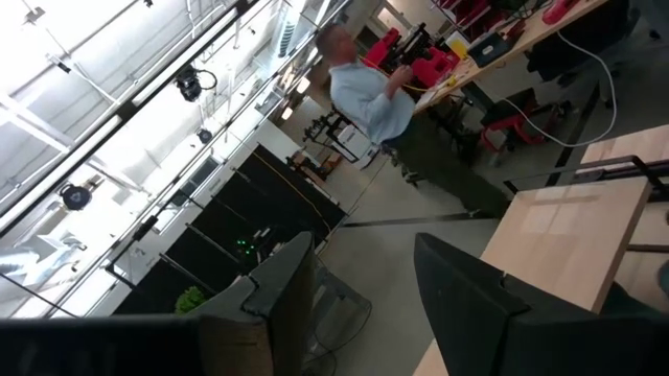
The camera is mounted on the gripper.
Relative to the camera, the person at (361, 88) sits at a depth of 1.727 metres.
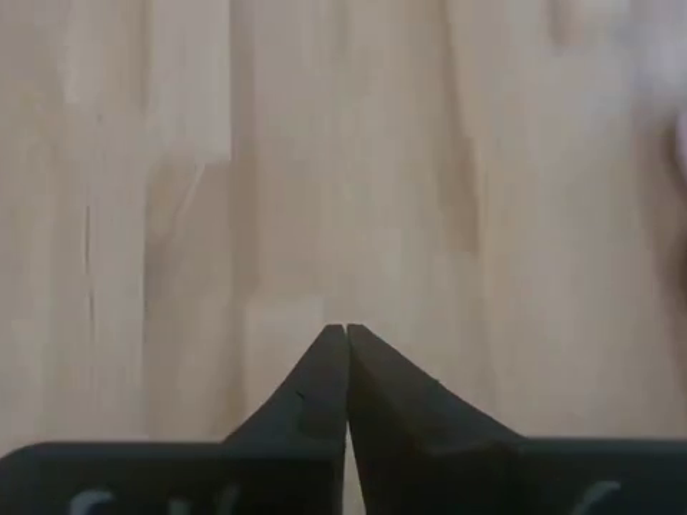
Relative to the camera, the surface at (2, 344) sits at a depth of 0.214 metres.
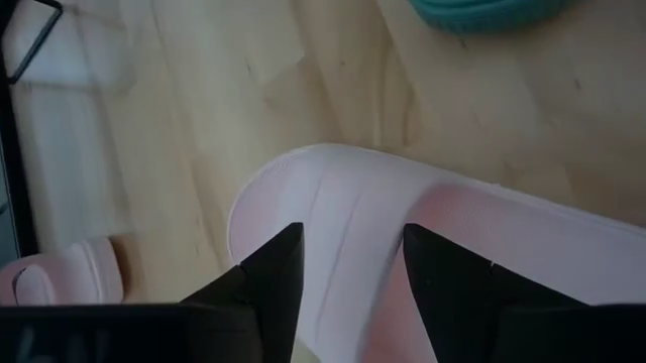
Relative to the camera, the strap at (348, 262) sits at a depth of 0.136 metres.
